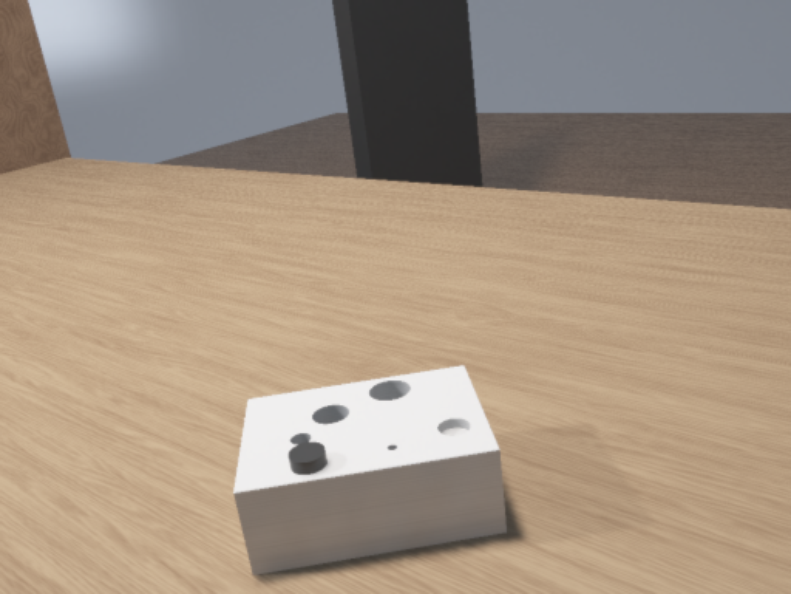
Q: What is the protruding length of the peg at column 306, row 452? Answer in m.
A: 0.008 m.
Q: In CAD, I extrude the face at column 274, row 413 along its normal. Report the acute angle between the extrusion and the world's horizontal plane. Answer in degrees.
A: 90°.
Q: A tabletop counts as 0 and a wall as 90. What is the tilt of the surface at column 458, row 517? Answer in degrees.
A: 90°.
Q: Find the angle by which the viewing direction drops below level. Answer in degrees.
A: 21°.
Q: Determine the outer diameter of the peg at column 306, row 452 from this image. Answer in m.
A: 0.021 m.
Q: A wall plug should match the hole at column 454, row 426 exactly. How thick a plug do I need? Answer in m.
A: 0.019 m.
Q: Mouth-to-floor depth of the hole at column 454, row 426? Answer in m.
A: 0.007 m.
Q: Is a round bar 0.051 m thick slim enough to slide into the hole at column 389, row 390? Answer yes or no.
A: No.
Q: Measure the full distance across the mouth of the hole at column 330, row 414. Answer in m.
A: 0.023 m.
